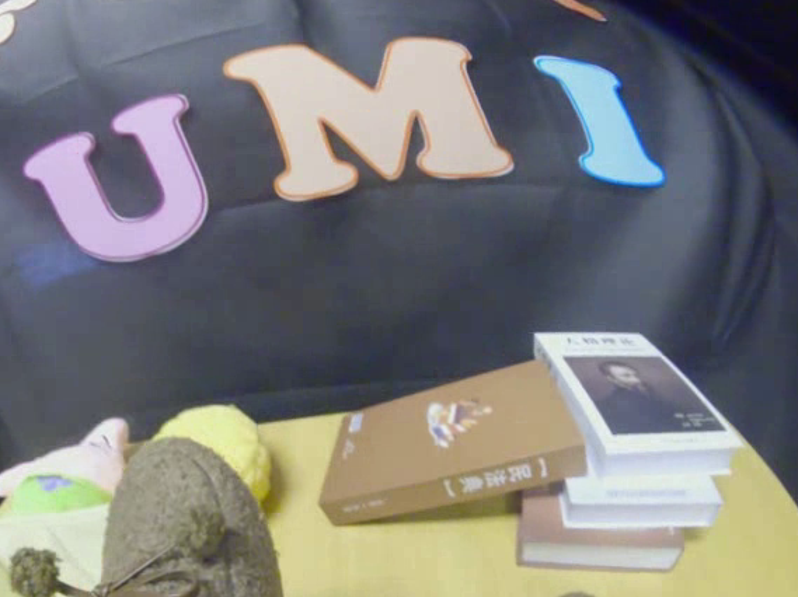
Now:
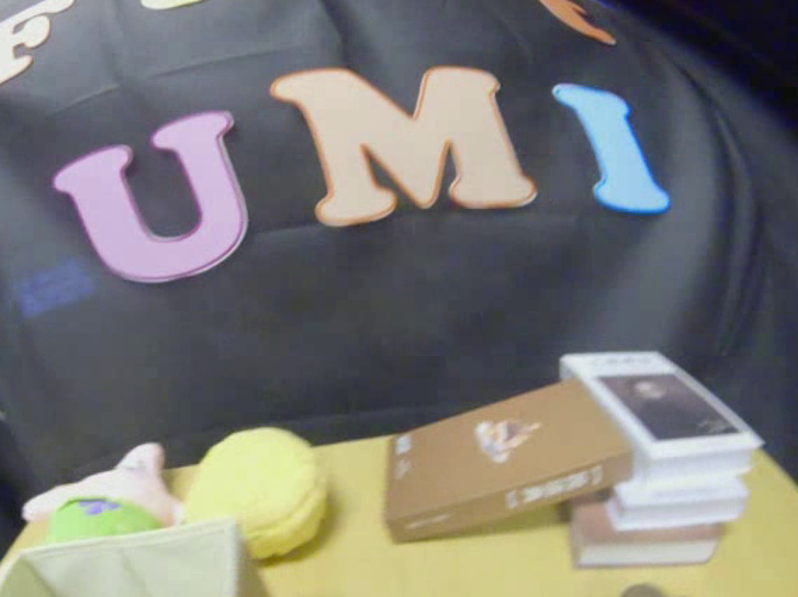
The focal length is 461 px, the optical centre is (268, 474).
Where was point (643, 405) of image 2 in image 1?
[611, 393]
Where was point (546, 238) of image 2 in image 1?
[526, 212]
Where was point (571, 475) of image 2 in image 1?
[513, 467]
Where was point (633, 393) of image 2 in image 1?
[604, 377]
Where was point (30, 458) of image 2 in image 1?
[13, 433]
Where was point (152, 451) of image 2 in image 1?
[116, 427]
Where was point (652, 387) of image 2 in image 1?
[629, 372]
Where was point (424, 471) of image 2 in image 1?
[367, 453]
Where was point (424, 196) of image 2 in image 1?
[388, 169]
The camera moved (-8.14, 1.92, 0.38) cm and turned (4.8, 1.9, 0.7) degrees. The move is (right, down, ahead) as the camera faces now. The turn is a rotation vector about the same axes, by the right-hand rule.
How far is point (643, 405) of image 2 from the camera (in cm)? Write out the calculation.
Match in image 1: (611, 393)
Lens distortion: too large to triangulate
Depth by eye: about 39.7 cm
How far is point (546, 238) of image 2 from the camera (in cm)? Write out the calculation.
Match in image 1: (526, 212)
Lens distortion: too large to triangulate
Depth by eye: about 53.4 cm
